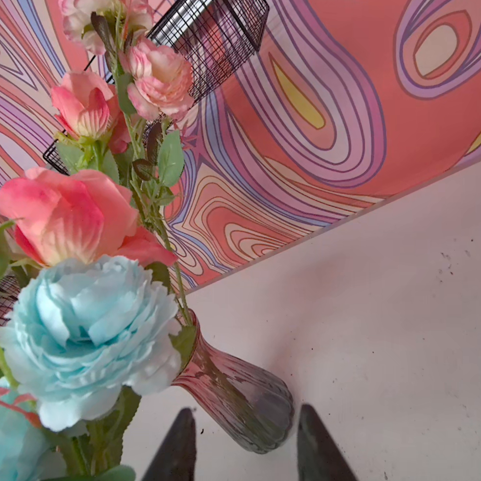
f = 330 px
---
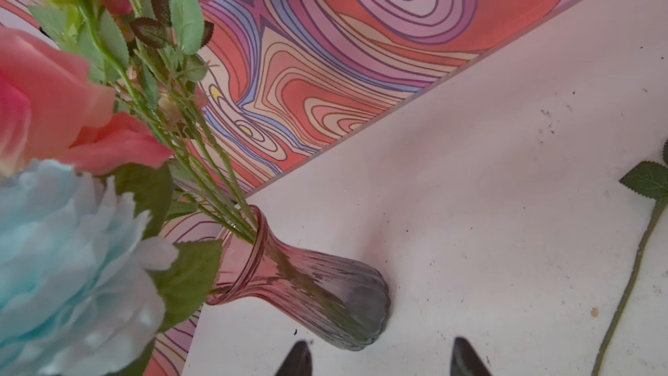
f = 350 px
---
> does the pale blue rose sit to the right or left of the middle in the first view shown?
left
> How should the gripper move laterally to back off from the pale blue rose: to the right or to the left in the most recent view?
right
